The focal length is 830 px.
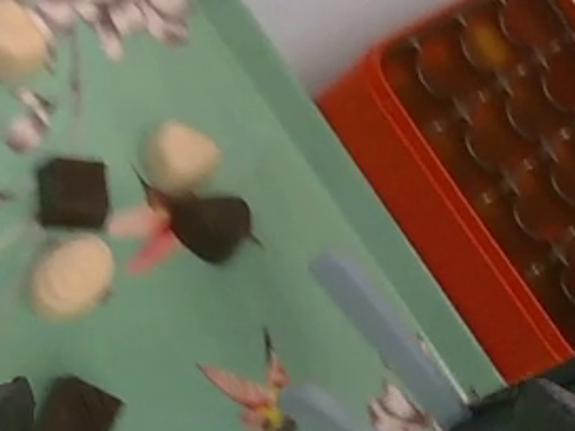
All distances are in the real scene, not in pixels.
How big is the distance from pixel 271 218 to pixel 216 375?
0.083 metres

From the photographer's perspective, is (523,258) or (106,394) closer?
(106,394)

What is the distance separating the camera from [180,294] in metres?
0.342

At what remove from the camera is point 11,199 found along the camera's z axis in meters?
0.320

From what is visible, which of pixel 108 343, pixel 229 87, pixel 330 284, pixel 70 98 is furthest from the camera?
pixel 229 87

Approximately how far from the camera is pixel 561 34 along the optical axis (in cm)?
48.9

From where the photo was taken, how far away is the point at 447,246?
39.0 centimetres

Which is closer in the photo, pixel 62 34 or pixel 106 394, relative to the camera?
pixel 106 394

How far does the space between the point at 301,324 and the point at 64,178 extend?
12.2 cm

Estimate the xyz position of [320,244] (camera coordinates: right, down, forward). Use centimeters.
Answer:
(1.5, 1.4, 39.3)

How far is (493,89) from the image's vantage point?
443 millimetres

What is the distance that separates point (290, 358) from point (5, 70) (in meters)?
0.167

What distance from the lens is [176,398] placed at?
32.3cm

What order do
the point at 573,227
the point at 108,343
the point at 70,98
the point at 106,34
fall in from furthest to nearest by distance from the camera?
the point at 573,227 > the point at 106,34 > the point at 70,98 > the point at 108,343

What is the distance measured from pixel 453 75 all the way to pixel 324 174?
0.089 m

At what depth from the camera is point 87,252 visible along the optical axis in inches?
12.32

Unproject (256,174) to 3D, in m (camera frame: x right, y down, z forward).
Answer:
(-0.014, -0.019, 0.390)

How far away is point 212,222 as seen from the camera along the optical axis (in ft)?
1.136

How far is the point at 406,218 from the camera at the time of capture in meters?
0.399

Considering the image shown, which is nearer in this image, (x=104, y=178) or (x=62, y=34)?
(x=104, y=178)

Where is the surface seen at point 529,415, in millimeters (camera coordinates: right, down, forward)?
(40, 33, 135)

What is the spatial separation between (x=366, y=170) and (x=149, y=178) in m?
0.108

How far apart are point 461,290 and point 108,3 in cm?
21.2
